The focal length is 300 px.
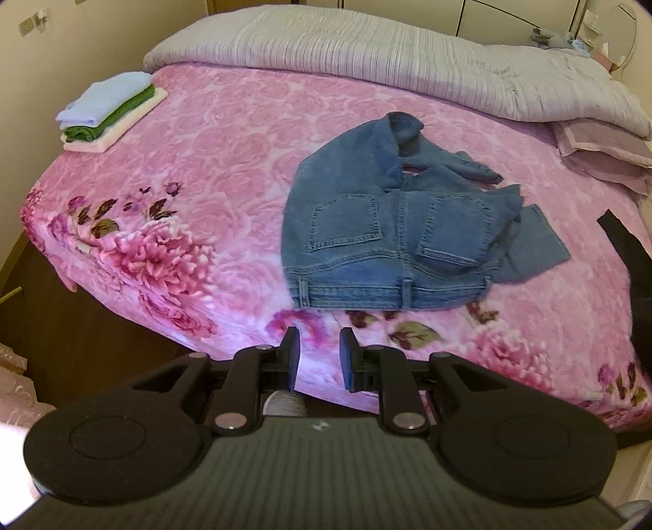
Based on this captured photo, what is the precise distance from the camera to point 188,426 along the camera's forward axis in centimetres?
5.5

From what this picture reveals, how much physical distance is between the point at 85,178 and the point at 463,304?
2.993ft

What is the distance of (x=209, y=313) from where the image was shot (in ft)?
1.547

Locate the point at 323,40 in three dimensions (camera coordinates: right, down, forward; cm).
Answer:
(0.5, -70.7, 76.2)

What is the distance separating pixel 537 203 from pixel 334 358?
2.102 ft

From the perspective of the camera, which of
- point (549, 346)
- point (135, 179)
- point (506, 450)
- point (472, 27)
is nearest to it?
point (506, 450)

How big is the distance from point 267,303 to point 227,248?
5.18 inches

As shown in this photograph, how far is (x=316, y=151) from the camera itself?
599 millimetres

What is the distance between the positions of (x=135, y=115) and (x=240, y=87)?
33.5cm

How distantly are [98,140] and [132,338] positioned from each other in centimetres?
73.5

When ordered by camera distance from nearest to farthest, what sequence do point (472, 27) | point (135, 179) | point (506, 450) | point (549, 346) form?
point (506, 450) → point (549, 346) → point (135, 179) → point (472, 27)

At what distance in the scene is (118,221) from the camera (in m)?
0.519

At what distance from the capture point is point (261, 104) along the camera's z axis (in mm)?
748

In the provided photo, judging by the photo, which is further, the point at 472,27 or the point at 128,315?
the point at 472,27

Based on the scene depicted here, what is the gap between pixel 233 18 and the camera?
915 millimetres

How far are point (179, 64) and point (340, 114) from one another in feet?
2.439

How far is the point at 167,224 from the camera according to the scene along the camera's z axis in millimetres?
526

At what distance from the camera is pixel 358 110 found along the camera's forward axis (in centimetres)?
74.4

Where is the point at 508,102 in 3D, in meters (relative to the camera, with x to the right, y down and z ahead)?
(0.587, -0.511, 0.713)

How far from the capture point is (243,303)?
1.518 feet

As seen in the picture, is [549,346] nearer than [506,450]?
No

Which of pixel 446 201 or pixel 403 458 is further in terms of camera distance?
pixel 446 201

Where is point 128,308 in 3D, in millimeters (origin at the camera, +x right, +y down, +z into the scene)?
(-441, 101, 582)
